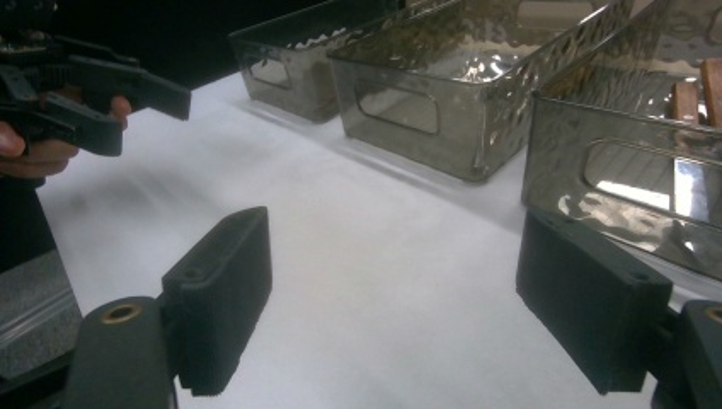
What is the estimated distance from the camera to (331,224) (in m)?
0.26

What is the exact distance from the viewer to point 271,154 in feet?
1.15

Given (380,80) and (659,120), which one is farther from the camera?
(380,80)

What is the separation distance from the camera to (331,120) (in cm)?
39.0

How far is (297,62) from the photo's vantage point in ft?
1.15

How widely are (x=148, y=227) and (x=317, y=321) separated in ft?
0.57

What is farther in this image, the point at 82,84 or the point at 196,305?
the point at 82,84

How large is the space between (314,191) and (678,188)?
220 millimetres

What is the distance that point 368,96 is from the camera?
298 millimetres

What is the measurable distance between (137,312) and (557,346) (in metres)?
0.17

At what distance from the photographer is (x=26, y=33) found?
0.821 feet

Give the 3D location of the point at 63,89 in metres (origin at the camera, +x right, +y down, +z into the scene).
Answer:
(-0.215, -0.084, 0.267)

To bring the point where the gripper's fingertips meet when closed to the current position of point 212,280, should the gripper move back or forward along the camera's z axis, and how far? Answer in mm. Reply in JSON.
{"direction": "back", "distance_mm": 49}

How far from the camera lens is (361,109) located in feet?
1.02

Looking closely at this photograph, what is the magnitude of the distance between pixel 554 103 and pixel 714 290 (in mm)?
119

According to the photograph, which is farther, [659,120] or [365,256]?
[365,256]

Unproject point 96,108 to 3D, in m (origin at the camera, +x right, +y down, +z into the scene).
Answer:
(-0.197, -0.072, 0.274)

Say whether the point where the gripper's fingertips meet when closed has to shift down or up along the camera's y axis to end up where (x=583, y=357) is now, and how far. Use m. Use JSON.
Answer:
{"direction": "down", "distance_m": 0.024}

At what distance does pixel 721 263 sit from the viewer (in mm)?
173

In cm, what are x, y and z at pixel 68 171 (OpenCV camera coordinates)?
(-30.1, -3.4, 37.9)

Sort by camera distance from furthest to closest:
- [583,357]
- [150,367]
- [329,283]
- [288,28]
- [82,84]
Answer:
[288,28] → [82,84] → [329,283] → [583,357] → [150,367]

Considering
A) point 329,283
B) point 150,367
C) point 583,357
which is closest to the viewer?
point 150,367

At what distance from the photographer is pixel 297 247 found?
0.803ft

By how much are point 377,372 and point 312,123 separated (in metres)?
0.28

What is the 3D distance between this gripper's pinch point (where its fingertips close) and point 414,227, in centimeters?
13.5

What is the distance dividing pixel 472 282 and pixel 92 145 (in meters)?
0.23

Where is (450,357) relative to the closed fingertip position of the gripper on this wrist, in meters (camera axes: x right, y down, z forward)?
(0.033, 0.065, 0.060)
